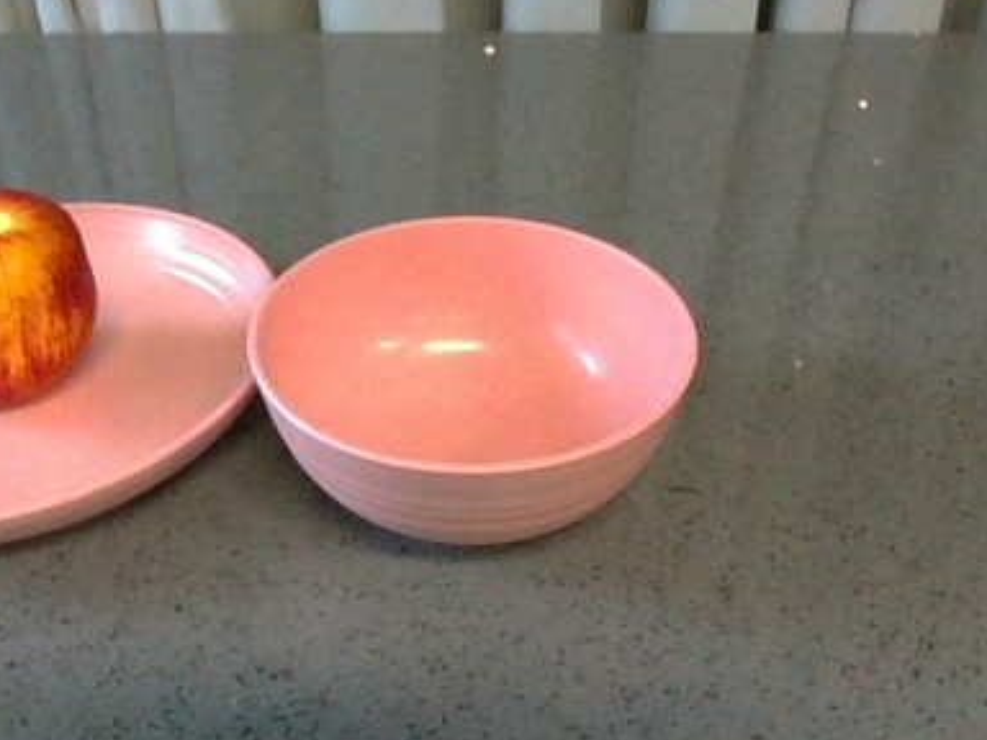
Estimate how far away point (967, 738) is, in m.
0.252
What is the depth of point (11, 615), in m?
0.284
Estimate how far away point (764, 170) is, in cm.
53.3
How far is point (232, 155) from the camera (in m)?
0.548
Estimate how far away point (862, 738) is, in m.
0.251
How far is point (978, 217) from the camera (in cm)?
48.6
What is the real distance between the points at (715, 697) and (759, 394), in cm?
13.9
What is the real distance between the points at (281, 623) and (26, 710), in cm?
6.9
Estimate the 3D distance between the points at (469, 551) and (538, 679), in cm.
4.7
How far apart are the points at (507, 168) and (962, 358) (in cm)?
24.2
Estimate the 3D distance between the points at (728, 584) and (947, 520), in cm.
8.1
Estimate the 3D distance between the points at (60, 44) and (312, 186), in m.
0.311
